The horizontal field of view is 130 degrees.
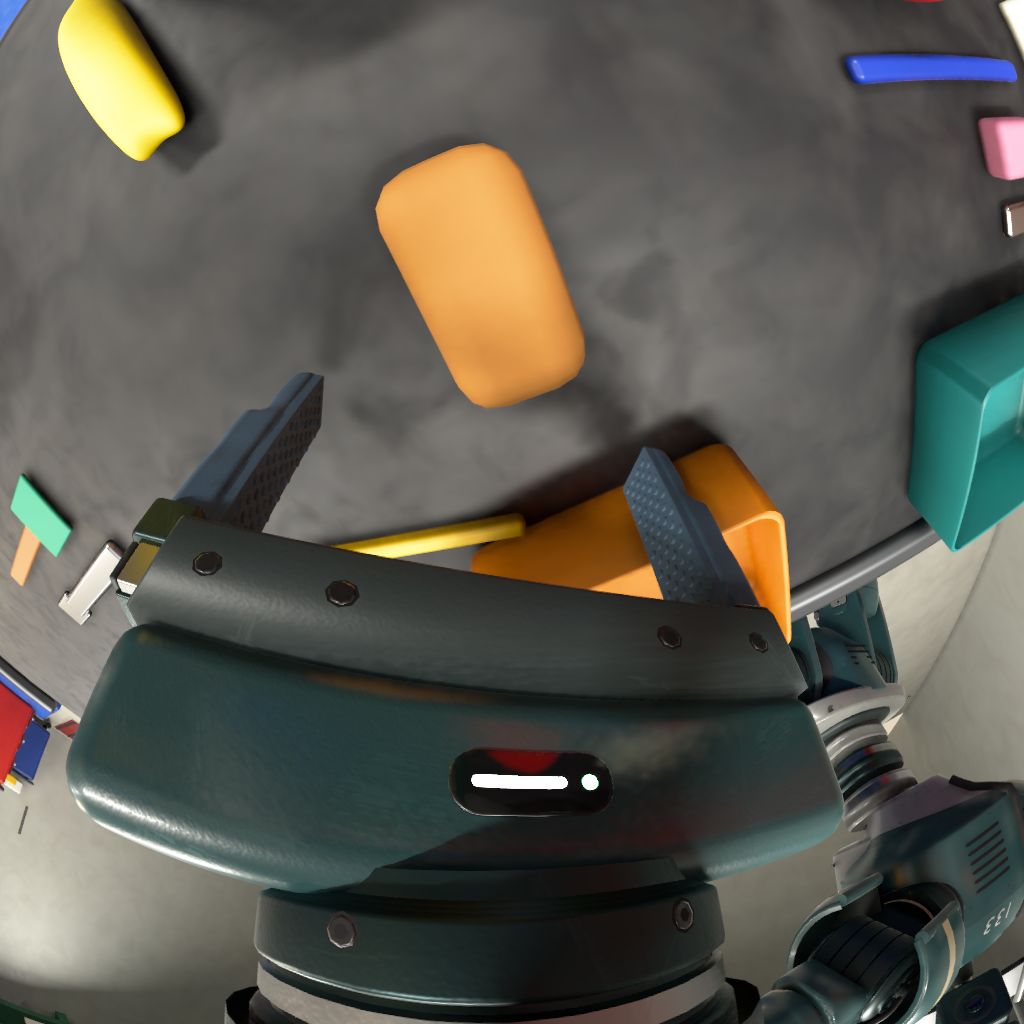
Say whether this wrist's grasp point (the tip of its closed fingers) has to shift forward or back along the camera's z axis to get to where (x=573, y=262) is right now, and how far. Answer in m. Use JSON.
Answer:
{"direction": "back", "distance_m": 0.018}

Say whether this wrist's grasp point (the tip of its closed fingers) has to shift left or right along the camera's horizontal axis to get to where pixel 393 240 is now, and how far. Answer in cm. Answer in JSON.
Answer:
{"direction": "left", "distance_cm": 2.1}

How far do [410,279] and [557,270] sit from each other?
0.129ft

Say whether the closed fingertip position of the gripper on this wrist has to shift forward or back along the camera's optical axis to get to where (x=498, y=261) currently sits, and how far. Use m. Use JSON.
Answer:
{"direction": "back", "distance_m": 0.049}

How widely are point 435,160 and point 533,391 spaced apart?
7.1 cm

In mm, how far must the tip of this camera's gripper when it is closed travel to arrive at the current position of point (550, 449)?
37

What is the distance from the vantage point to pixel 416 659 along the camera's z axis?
5.4 cm

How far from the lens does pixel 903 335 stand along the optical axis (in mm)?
141

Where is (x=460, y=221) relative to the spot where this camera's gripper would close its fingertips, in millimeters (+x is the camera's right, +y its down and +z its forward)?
(-3, -44, -56)

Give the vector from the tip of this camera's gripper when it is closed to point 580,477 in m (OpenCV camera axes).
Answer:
(0.038, 0.012, 0.037)

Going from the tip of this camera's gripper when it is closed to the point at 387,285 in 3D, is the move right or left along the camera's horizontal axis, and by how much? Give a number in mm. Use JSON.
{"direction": "left", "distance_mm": 32}

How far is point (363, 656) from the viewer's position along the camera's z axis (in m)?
0.052

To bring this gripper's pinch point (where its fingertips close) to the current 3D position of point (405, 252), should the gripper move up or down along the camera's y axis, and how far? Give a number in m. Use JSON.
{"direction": "up", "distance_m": 0.040}

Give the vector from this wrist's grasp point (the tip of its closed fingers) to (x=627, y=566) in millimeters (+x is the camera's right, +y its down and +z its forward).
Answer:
(50, 46, 4)

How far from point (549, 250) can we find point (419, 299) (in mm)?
37

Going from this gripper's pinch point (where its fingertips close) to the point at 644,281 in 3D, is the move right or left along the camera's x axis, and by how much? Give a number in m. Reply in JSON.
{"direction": "right", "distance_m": 0.055}

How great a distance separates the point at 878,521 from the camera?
0.214 meters

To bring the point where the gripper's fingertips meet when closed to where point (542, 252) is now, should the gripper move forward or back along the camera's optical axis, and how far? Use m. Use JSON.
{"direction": "back", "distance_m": 0.046}

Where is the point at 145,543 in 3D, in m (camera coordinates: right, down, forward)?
(-0.066, 0.006, 0.063)

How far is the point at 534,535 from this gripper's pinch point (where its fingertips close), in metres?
0.059
